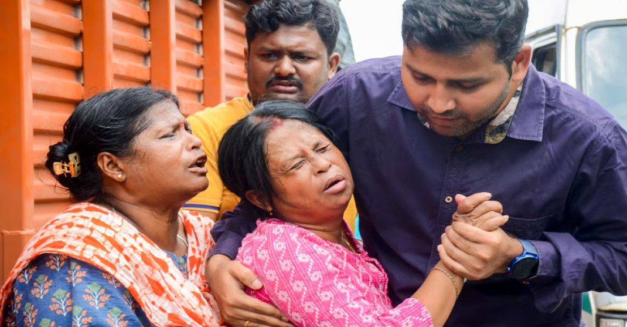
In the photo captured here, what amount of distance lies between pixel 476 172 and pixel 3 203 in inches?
83.0

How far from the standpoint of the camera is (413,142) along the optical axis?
7.41 feet

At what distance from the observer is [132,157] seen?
2.22 metres

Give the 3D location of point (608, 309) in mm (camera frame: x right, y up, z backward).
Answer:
(1036, -512, -2520)

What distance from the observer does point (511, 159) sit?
214 cm

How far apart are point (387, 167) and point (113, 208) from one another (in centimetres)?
87

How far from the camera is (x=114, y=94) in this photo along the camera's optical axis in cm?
229

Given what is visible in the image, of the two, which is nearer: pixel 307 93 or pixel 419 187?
pixel 419 187

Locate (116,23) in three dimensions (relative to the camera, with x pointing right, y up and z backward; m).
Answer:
(-1.12, 0.79, -4.14)

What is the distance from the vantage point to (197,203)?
2862 millimetres

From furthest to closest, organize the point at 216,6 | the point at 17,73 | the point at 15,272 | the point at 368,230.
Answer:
the point at 216,6 → the point at 17,73 → the point at 368,230 → the point at 15,272

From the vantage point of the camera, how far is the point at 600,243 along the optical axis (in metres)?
2.12

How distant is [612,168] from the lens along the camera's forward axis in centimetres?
204

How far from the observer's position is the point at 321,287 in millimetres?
1942

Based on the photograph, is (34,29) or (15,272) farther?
(34,29)

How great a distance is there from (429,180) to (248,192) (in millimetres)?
567

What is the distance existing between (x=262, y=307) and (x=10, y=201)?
1.65 metres

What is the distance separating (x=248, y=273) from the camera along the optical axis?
2.08 metres

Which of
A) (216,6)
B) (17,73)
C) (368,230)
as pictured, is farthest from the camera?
(216,6)

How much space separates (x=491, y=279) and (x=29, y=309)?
1.30 meters

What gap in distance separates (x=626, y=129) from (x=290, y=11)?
1597 millimetres

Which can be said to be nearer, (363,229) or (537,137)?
(537,137)

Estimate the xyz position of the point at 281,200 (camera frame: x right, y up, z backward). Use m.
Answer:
(-0.10, -0.11, -2.20)
